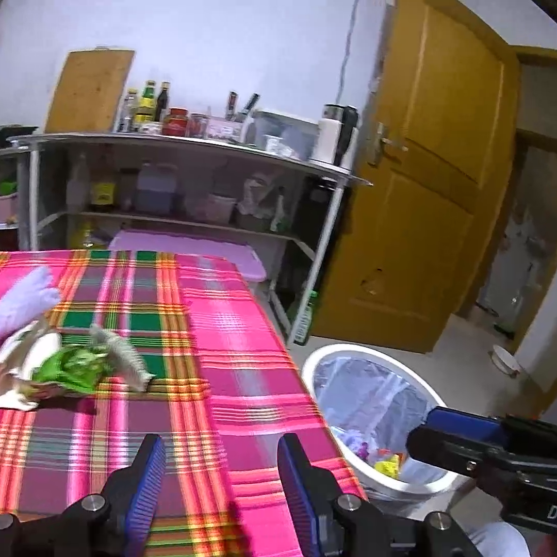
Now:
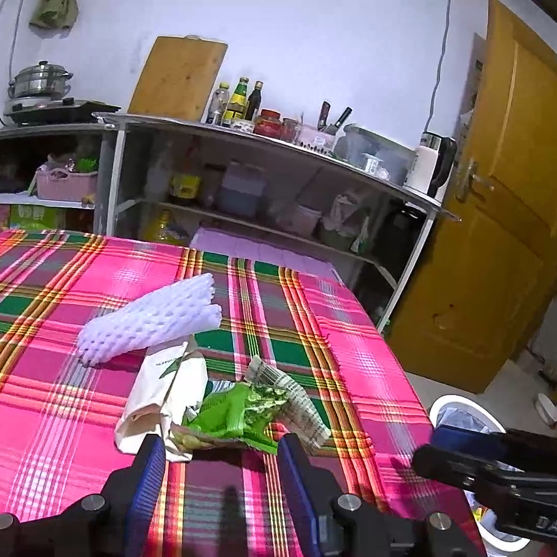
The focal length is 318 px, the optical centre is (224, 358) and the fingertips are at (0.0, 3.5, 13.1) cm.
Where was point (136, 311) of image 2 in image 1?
[1, 304]
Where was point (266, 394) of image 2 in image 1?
[91, 350]
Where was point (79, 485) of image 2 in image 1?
out of view
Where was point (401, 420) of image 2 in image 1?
[253, 367]
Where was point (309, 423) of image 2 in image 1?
[132, 371]
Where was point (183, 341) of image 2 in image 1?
[32, 321]
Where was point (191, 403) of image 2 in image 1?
[35, 366]
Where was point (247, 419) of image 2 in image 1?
[73, 370]
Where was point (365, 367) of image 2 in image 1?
[224, 326]
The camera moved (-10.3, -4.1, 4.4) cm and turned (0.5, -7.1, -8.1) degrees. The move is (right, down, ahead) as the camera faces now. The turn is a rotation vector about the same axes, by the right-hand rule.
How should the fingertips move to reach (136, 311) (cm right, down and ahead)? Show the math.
In image 1: (1, 304)
Lens distortion: too large to triangulate
Estimated depth ≈ 21.4 cm
Right of the camera ≈ -6.1 cm
Down from the camera ≈ -3.3 cm
From the fingertips = (right, down, depth) - fingertips = (-6.1, -3.3, 21.4) - (0.0, 3.5, 13.1) = (-6.1, -6.8, 8.3) cm
Would closing now pinch that exact spot? no
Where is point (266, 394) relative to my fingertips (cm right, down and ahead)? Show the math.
In image 1: (91, 350)
Lens distortion: too large to triangulate
Estimated depth ≈ 20.8 cm
Right of the camera = (x - centre x) × depth / focal length = (266 - 224) × 20.8 / 318 = 2.7 cm
Down from the camera = (y - centre y) × depth / focal length = (394 - 358) × 20.8 / 318 = 2.4 cm
From the fingertips = (right, down, depth) - fingertips = (2.7, 2.4, 20.8) - (0.0, 3.5, 13.1) = (2.7, -1.1, 7.7) cm
Would closing now pinch that exact spot? no
